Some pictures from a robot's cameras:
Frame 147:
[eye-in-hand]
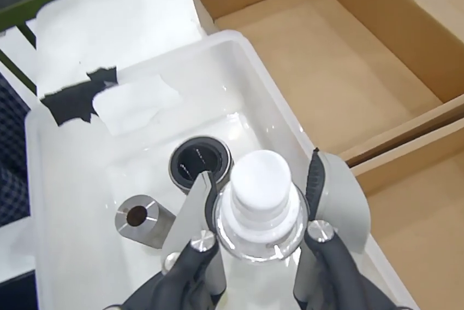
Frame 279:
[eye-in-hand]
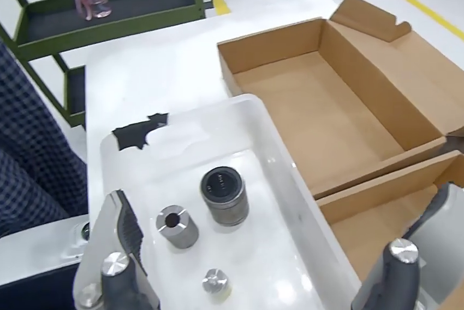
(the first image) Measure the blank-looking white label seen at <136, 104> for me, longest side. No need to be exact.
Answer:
74 millimetres
